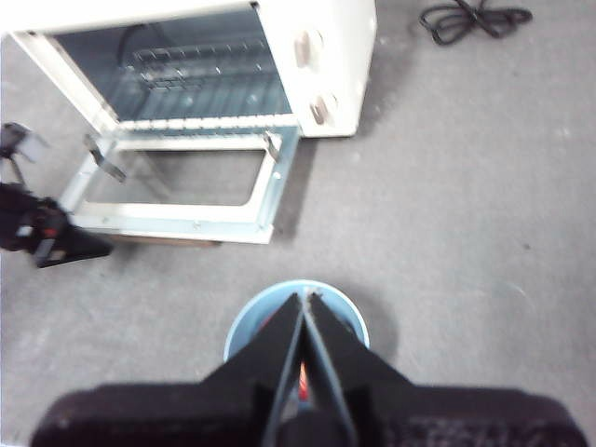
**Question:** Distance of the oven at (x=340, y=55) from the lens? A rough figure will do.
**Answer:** 0.40 meters

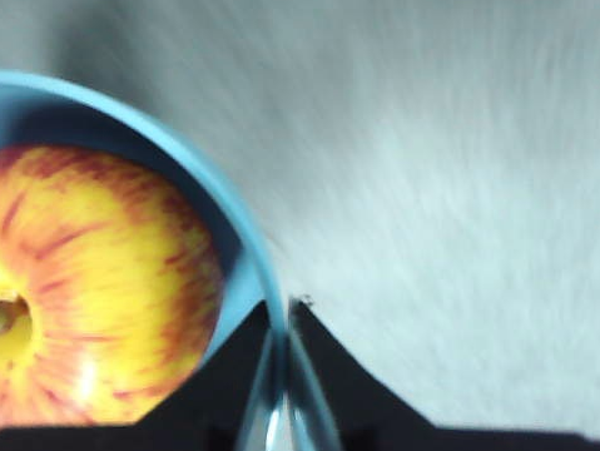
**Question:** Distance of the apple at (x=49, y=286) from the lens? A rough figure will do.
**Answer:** 0.12 meters

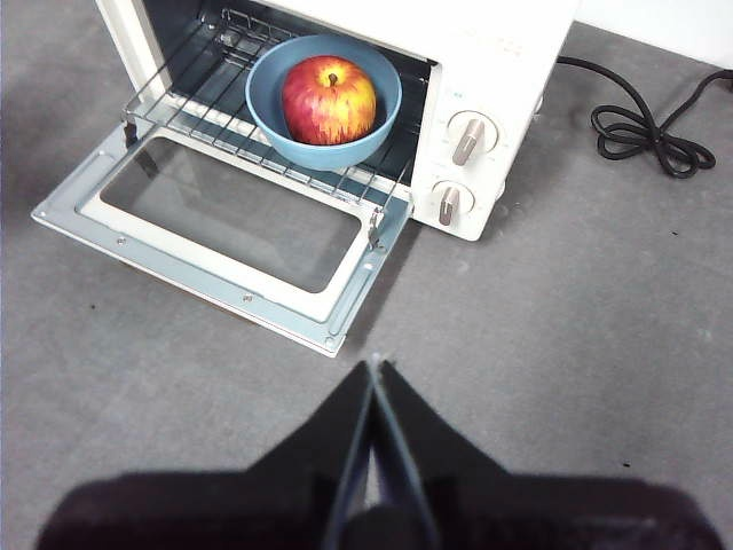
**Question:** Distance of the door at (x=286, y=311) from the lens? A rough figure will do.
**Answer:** 0.41 meters

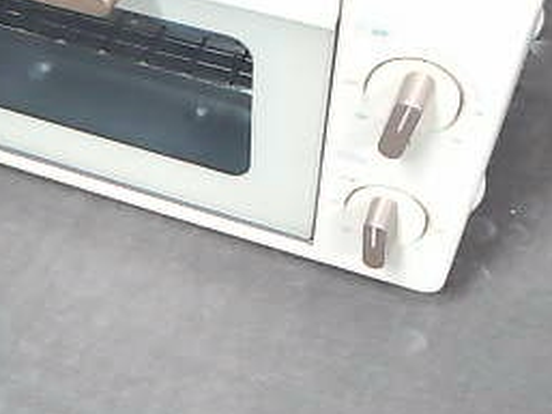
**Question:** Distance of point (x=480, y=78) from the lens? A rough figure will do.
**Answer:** 0.37 meters

